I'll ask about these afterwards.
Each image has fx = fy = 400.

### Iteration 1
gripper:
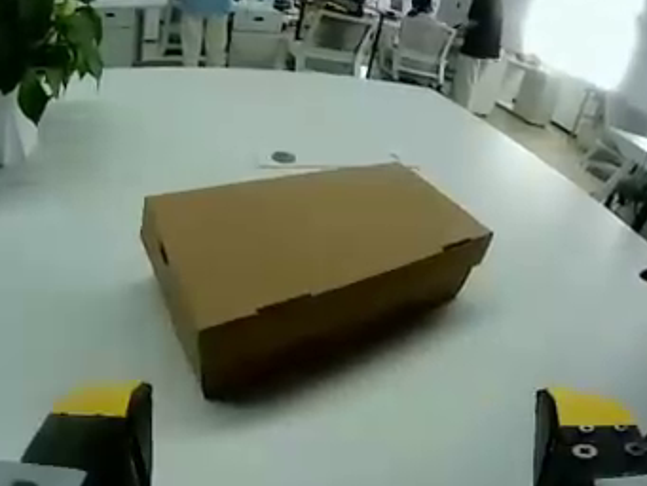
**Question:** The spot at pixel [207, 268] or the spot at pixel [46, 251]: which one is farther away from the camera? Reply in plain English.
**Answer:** Seen from the camera, of the spot at pixel [207, 268] and the spot at pixel [46, 251] the further one is the spot at pixel [46, 251].

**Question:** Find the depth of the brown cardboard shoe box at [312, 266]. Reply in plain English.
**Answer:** The brown cardboard shoe box at [312, 266] lies at roughly 29.5cm from the camera.

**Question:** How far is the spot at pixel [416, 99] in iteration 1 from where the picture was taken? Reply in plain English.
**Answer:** The spot at pixel [416, 99] in iteration 1 lies at roughly 111.8cm from the camera.


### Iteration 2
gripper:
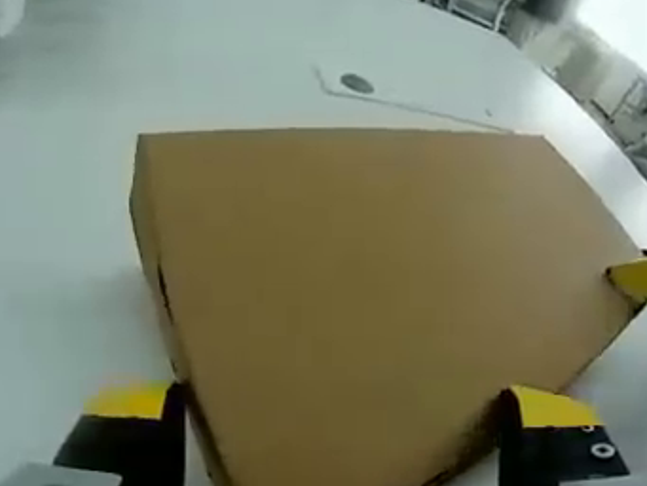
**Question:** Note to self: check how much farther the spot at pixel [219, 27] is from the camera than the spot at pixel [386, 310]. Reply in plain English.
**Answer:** Taking the spot at pixel [386, 310] as the reference, the spot at pixel [219, 27] is farther away by 31.8cm.

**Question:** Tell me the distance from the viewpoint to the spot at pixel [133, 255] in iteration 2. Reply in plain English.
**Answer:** The distance from the camera to the spot at pixel [133, 255] in iteration 2 comes out to 21.8cm.

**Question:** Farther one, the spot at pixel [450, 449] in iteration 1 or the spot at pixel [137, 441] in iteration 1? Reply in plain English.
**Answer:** In terms of distance to the camera, between the spot at pixel [450, 449] in iteration 1 and the spot at pixel [137, 441] in iteration 1 the larger belongs to the spot at pixel [450, 449] in iteration 1.


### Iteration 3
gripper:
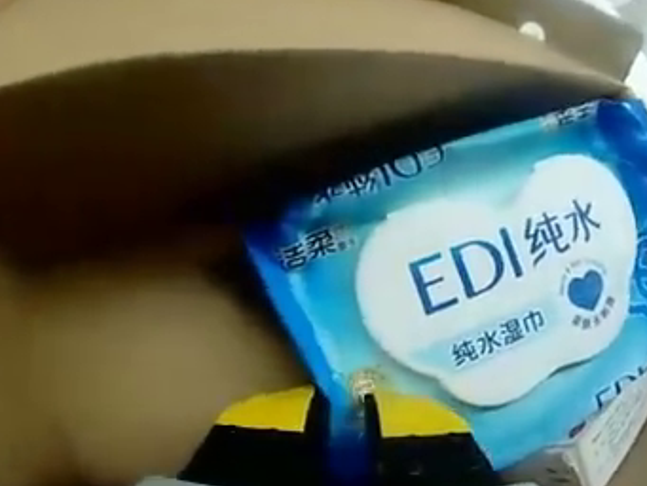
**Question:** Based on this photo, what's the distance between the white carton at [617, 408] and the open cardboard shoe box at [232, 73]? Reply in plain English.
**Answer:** Measured point to point, the white carton at [617, 408] and the open cardboard shoe box at [232, 73] are 16.7cm apart.

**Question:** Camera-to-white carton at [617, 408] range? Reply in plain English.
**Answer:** Looking through the camera, the white carton at [617, 408] is about 11.0cm away.

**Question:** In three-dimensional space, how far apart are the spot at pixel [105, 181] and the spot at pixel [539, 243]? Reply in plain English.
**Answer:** The spot at pixel [539, 243] lies at a distance from the spot at pixel [105, 181] of about 13.2cm.


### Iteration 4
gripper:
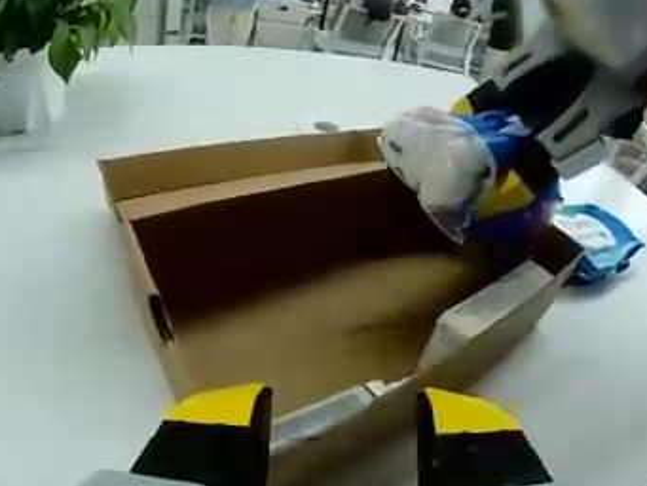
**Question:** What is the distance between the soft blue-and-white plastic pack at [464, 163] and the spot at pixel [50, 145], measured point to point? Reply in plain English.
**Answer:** In the real scene, the soft blue-and-white plastic pack at [464, 163] and the spot at pixel [50, 145] are separated by 50.5cm, point to point.

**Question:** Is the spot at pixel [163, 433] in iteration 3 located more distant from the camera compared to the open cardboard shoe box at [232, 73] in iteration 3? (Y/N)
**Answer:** Y.

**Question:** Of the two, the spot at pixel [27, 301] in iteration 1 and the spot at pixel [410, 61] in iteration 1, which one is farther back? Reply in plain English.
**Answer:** Given the spot at pixel [27, 301] in iteration 1 and the spot at pixel [410, 61] in iteration 1, the farther one from the lens is the spot at pixel [410, 61] in iteration 1.

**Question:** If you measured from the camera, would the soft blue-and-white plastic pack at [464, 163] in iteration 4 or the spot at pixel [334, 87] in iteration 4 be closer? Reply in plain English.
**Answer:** In the comparison between the soft blue-and-white plastic pack at [464, 163] in iteration 4 and the spot at pixel [334, 87] in iteration 4, the closer to the camera is the soft blue-and-white plastic pack at [464, 163] in iteration 4.

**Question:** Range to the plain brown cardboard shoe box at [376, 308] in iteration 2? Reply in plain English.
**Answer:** From where the picture was taken, the plain brown cardboard shoe box at [376, 308] in iteration 2 is about 12.1cm away.

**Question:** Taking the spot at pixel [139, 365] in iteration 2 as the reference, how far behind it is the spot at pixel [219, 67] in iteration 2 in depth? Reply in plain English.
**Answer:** Depth-wise, the spot at pixel [219, 67] in iteration 2 exceeds the spot at pixel [139, 365] in iteration 2 by 19.5cm.

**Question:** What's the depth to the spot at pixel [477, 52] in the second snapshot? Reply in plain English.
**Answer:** Measured from the camera, the spot at pixel [477, 52] in the second snapshot is 73.4cm away.

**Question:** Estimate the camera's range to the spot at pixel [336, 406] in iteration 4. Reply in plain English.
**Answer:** The spot at pixel [336, 406] in iteration 4 lies at roughly 20.9cm from the camera.

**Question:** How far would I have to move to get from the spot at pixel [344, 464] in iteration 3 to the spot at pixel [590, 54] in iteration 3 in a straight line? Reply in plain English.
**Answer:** In the real scene, the spot at pixel [344, 464] in iteration 3 and the spot at pixel [590, 54] in iteration 3 are separated by 24.7cm, point to point.

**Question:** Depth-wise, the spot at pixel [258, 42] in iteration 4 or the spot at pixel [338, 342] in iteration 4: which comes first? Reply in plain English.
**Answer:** Between the spot at pixel [338, 342] in iteration 4 and the spot at pixel [258, 42] in iteration 4, the nearer to the camera turns out to be the spot at pixel [338, 342] in iteration 4.

